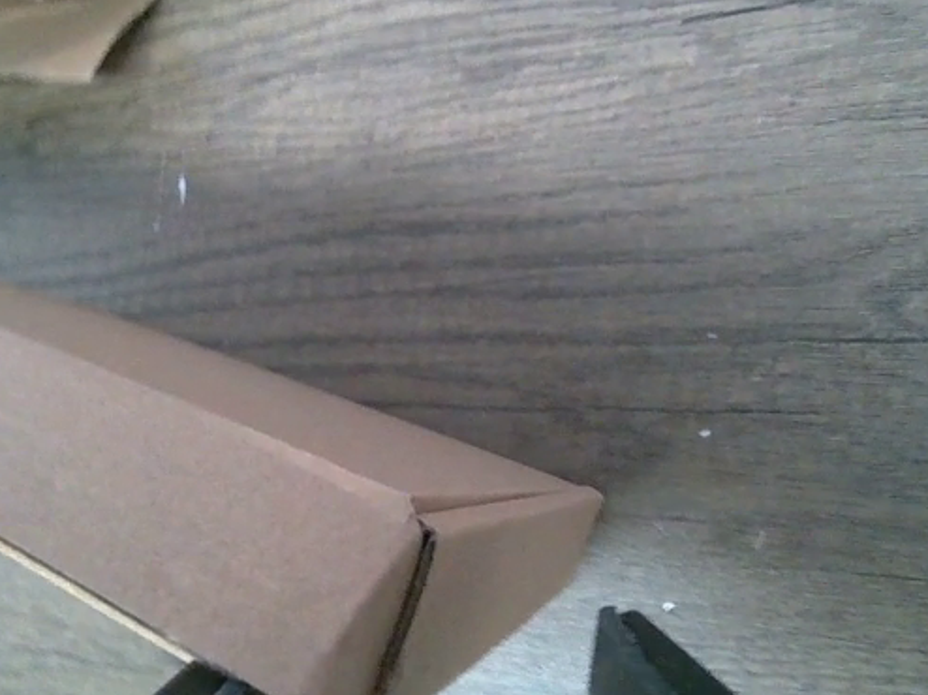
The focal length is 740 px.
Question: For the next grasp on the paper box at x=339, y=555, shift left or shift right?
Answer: left

